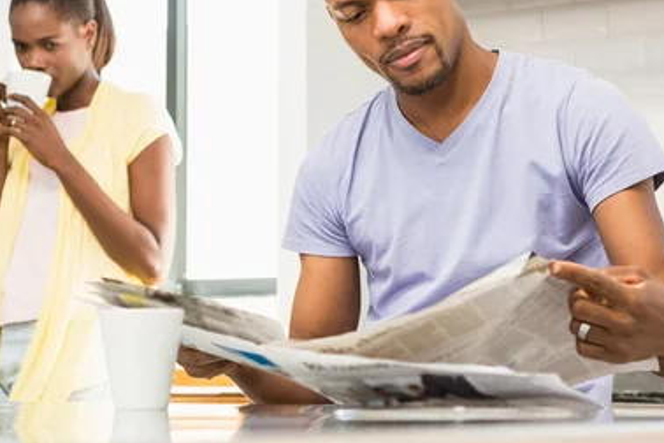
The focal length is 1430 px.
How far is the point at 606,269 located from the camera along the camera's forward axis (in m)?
1.14

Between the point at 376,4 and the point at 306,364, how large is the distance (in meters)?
0.81

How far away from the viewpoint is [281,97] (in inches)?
111

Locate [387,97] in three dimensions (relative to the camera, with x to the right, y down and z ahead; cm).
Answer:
(7, -16, 183)

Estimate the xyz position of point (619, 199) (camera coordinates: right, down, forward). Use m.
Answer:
(0.31, -0.02, 1.56)

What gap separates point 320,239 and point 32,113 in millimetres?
1170

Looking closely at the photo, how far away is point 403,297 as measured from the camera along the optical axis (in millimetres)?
1748

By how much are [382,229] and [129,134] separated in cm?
117

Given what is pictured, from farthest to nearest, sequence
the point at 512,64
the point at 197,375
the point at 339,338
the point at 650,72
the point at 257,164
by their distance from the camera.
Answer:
1. the point at 257,164
2. the point at 650,72
3. the point at 512,64
4. the point at 197,375
5. the point at 339,338

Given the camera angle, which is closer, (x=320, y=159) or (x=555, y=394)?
(x=555, y=394)

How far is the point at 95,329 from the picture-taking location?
2721 millimetres

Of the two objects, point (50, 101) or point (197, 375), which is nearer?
point (197, 375)

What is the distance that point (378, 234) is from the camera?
5.79 feet

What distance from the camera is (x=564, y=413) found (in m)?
0.98

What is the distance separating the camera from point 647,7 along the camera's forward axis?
281 centimetres

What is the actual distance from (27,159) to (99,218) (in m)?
0.26

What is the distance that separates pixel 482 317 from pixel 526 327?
7 centimetres

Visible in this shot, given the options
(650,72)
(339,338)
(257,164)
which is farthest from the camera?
(257,164)

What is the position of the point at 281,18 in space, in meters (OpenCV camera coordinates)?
(-0.10, -0.40, 2.82)

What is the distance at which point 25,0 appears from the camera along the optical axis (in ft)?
9.63

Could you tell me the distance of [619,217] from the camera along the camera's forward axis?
5.08ft

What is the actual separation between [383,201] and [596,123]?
0.95ft
